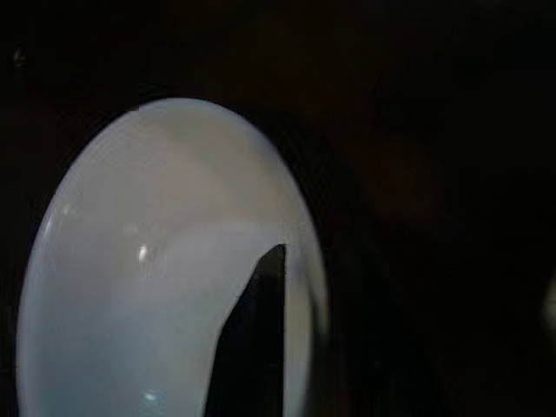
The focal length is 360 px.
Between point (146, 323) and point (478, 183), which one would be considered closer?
point (478, 183)

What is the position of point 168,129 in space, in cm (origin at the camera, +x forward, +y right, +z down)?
(12.9, -4.1, -2.8)

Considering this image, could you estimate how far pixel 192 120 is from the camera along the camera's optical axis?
0.119 metres

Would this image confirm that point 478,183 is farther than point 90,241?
No

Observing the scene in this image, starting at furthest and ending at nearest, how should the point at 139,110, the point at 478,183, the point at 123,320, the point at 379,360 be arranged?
the point at 123,320
the point at 139,110
the point at 478,183
the point at 379,360

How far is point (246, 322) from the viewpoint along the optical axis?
0.073 metres

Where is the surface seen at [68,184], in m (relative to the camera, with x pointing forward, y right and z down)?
(0.157, -0.095, -0.010)

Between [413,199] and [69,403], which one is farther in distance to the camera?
[69,403]

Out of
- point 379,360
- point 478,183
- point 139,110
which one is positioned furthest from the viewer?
point 139,110

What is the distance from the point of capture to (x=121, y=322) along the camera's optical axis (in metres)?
0.161

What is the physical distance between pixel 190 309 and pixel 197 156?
6.6cm

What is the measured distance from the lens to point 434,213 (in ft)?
0.348

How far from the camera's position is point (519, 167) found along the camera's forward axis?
96 mm

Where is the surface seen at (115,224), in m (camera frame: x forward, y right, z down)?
(0.161, -0.075, 0.007)

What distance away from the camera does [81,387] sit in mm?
156

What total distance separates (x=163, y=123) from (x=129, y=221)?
5.3 centimetres

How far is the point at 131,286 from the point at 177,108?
0.087 m

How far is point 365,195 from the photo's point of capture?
0.116 metres

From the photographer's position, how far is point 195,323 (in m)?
0.150

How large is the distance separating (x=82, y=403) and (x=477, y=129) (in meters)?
0.186

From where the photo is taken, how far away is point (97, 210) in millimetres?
160

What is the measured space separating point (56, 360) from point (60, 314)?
20 millimetres

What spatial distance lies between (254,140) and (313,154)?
2.8 centimetres
